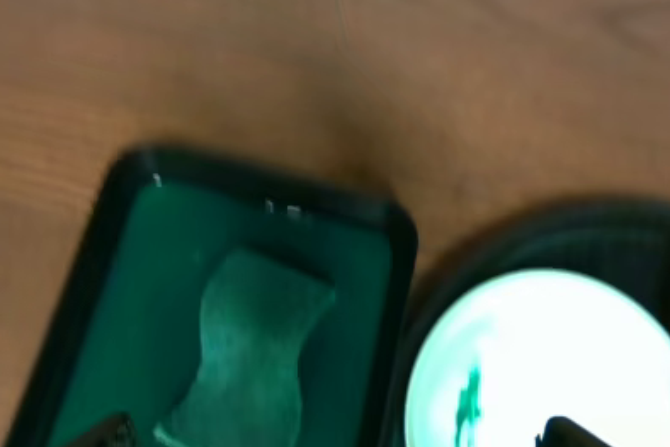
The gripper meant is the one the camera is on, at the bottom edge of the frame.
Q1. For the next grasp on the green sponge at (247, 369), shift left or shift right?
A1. left

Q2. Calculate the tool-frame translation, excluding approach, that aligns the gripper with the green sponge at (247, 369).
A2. left by 0.050 m; down by 0.122 m

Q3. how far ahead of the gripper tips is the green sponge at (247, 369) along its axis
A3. 0.175 m

